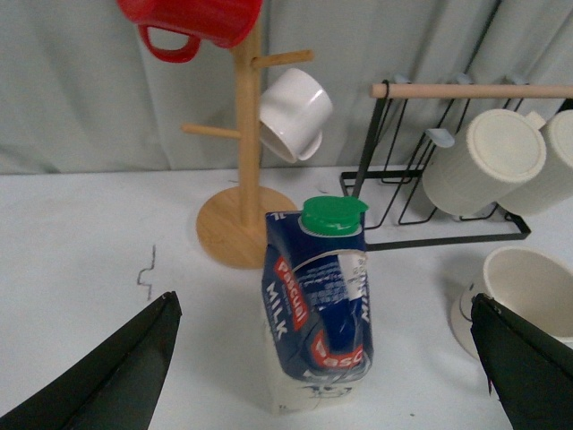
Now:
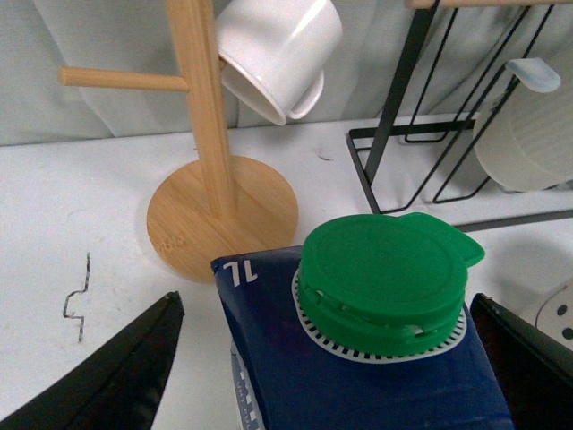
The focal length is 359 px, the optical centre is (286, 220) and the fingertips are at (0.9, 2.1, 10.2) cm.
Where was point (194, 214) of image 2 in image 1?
[229, 223]
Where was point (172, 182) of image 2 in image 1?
[214, 201]
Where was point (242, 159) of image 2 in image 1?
[264, 188]
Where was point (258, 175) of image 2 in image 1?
[274, 200]
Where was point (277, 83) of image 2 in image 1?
[292, 137]
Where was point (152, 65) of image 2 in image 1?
[211, 123]
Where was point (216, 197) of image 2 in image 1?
[247, 211]
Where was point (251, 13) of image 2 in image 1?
[279, 96]
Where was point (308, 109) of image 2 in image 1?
[311, 154]
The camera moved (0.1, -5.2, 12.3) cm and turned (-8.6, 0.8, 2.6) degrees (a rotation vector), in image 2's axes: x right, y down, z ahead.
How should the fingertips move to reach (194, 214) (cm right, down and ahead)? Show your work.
Same point in image 1: (229, 223)
Lens distortion: small
Corrected for the turn = (229, 223) rotated by (8.6, -0.8, -2.6) degrees = (222, 171)
Disparity in y = 171 − 214 = -43 px
Pixels from centre = 171 − 220 = -49 px
Depth = (focal length × move down − pixels from centre × move ahead) ÷ disparity = (359 × (-5.2) − (-49) × 12.3) ÷ (-43) = (-1866.8 − (-602.7)) ÷ (-43) = -1264.1 ÷ (-43) = 29.4 cm
Right of the camera = (x − centre x) × depth ÷ focal length = (194 − 286) × 29.4 ÷ 359 = -7.5 cm
Down from the camera = (y − centre y) × depth ÷ focal length = (214 − 220) × 29.4 ÷ 359 = -0.5 cm
From the fingertips = (right, down, depth) − fingertips = (-7.5, -0.5, 29.4) − (0.9, 2.1, 10.2) = (-8.4, -2.6, 19.2) cm
Would closing now pinch that exact spot? no
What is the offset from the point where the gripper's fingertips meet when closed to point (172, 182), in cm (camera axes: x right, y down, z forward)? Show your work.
Same point in image 1: (214, 201)
Lens distortion: small
Corrected for the turn = (214, 201) rotated by (8.6, -0.8, -2.6) degrees = (205, 150)
Disparity in x = 205 − 172 = 33 px
Pixels from centre = 205 − 286 = -81 px
Depth = (focal length × move right − pixels from centre × move ahead) ÷ disparity = (359 × 0.1 − (-81) × 12.3) ÷ 33 = (35.9 − (-996.3)) ÷ 33 = 1032.2 ÷ 33 = 31.3 cm
Right of the camera = (x − centre x) × depth ÷ focal length = (172 − 286) × 31.3 ÷ 359 = -9.9 cm
Down from the camera = (y − centre y) × depth ÷ focal length = (182 − 220) × 31.3 ÷ 359 = -3.3 cm
From the fingertips = (right, down, depth) − fingertips = (-9.9, -3.3, 31.3) − (0.9, 2.1, 10.2) = (-10.8, -5.4, 21.1) cm
Would closing now pinch that exact spot? no
